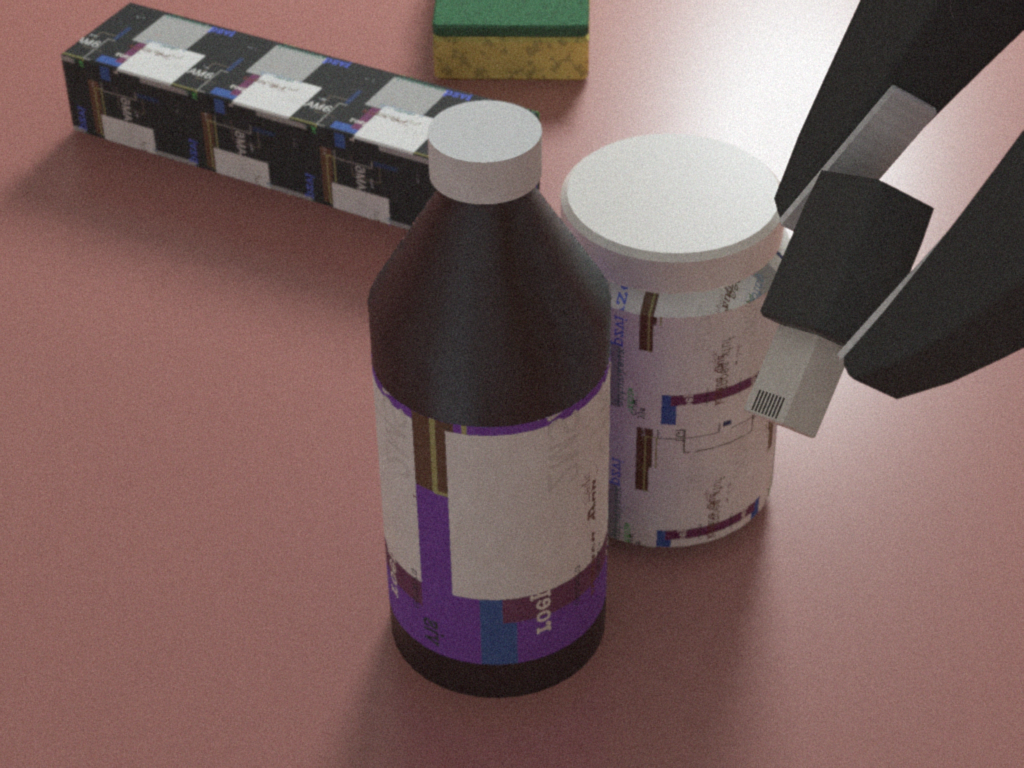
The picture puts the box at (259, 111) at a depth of 83.7 centimetres.
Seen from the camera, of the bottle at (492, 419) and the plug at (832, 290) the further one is the bottle.
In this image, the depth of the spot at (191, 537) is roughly 70.2 centimetres.
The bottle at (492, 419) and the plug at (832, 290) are 25.9 centimetres apart.
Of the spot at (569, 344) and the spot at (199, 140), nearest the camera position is the spot at (569, 344).
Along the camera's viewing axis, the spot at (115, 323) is 79.3 centimetres out.
